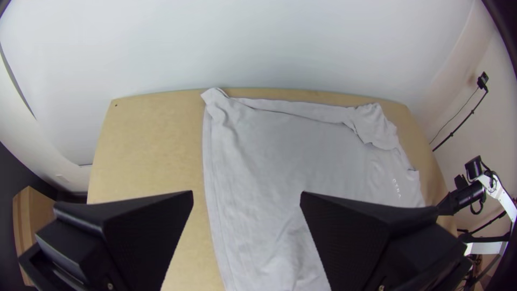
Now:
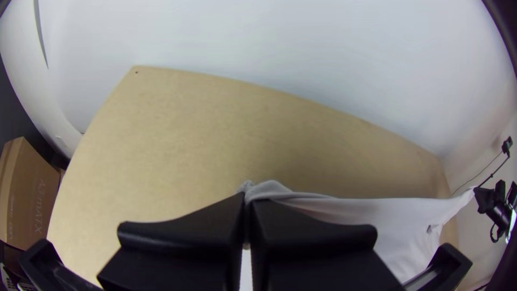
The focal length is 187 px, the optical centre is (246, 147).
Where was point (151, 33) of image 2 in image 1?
[118, 72]
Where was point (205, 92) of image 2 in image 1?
[171, 107]
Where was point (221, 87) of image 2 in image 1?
[182, 100]
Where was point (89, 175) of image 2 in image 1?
[106, 192]
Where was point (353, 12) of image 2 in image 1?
[271, 9]
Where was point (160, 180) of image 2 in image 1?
[156, 179]
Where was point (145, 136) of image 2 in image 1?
[138, 152]
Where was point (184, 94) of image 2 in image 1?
[157, 113]
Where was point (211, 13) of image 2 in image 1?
[159, 46]
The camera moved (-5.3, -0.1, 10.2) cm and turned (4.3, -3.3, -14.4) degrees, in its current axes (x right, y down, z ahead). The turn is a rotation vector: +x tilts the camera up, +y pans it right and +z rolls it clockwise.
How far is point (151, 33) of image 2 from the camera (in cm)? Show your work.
In image 1: (118, 72)
Lens distortion: too large to triangulate
Depth by eye ≈ 28.0 cm
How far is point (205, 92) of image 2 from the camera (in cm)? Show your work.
In image 1: (171, 107)
Lens distortion: too large to triangulate
Depth by eye ≈ 32.7 cm
